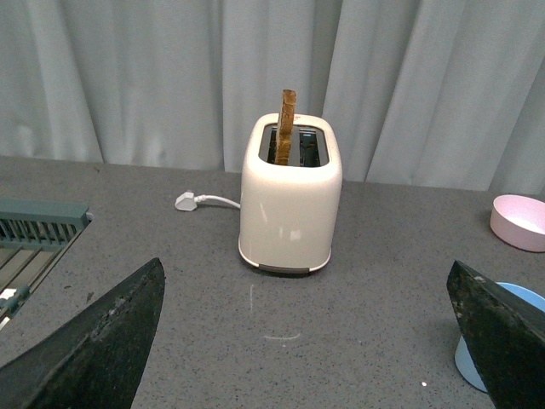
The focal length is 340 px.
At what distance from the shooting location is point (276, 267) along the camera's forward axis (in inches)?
18.33

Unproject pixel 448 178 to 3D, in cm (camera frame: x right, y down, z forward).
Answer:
(37.0, -6.5, 70.8)

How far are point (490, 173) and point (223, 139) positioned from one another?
55.6 cm

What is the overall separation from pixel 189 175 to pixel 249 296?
0.35 meters

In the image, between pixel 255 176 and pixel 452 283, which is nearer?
pixel 452 283

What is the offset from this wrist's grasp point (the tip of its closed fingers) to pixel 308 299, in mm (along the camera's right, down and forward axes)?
(38, 100, 348)

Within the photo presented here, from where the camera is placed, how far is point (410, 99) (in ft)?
2.01

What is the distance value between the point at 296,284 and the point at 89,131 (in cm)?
54.7

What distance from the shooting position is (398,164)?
0.69 meters

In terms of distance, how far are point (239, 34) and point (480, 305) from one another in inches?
23.90

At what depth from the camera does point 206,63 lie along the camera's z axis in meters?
0.62

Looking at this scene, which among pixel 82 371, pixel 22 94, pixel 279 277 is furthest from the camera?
pixel 22 94

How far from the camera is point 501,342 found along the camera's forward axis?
3.10 inches

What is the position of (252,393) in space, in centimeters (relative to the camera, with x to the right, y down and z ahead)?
(-2.0, 18.7, 34.4)

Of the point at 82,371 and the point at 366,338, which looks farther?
the point at 366,338

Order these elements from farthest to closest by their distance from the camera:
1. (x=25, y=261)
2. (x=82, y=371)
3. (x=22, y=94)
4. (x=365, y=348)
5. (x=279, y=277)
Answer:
(x=22, y=94)
(x=25, y=261)
(x=279, y=277)
(x=365, y=348)
(x=82, y=371)

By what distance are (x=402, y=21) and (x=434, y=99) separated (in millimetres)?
145

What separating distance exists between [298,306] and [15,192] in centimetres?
57.5

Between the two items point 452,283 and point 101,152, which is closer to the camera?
point 452,283

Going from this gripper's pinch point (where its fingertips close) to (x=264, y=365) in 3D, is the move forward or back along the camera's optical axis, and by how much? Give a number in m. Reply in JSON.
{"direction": "forward", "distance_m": 0.268}

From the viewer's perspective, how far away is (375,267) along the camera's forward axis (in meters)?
0.51

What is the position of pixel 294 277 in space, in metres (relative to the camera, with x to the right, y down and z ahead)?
(0.032, 0.096, 0.483)

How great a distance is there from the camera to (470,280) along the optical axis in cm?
8.9

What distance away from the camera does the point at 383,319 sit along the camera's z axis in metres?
0.43

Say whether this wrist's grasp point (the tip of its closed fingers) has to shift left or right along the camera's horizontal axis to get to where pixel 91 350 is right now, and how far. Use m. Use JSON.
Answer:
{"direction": "left", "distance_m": 0.045}

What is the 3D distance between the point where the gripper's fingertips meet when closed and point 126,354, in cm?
5.2

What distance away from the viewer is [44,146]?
2.433ft
